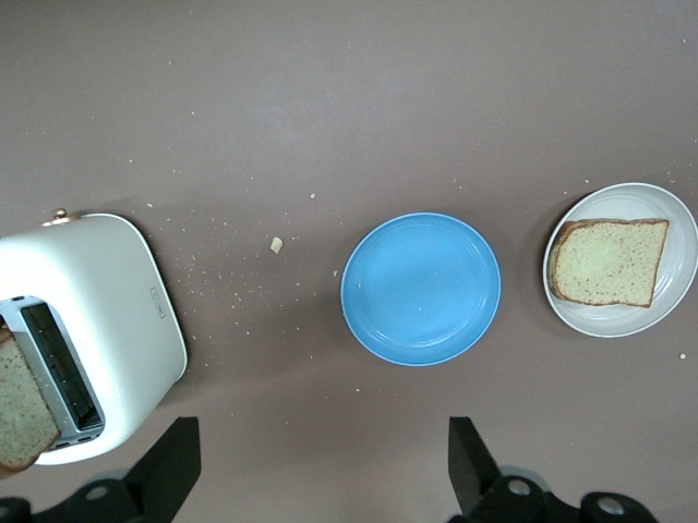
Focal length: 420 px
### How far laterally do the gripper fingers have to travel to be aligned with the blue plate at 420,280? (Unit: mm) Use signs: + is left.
-96

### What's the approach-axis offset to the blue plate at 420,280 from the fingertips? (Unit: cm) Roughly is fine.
38

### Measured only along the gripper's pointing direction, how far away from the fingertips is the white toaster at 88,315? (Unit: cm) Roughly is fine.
21

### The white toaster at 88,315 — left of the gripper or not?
yes

